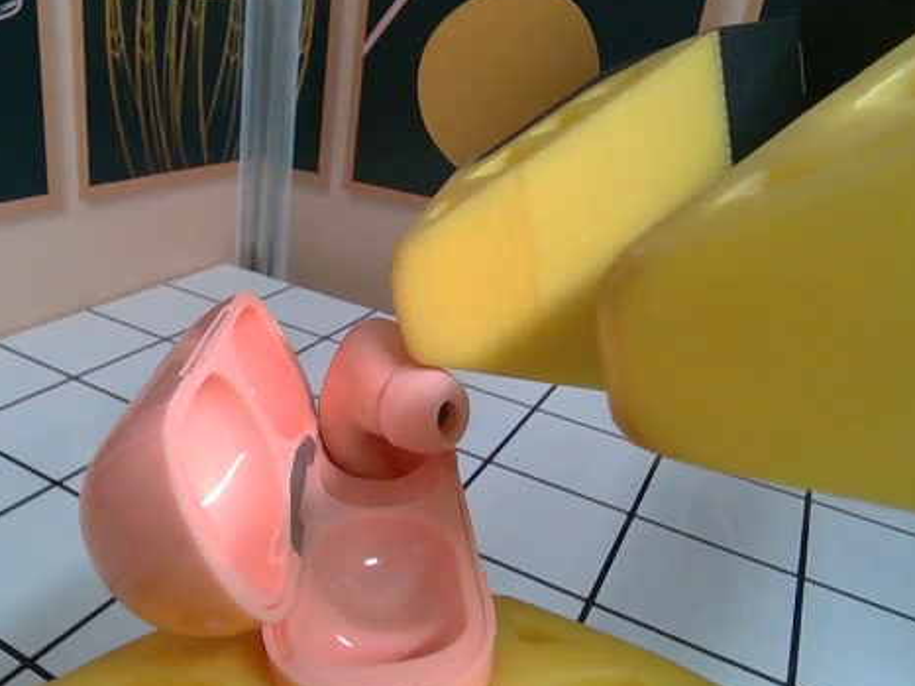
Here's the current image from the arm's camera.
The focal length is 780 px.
Would you say the salmon-pink earbud is wider than 4 centimeters? Yes or no? No
Need depth of the salmon-pink earbud from the camera. About 9.7 centimeters from the camera.
How far does the camera sit from the lid? About 8.1 centimeters.
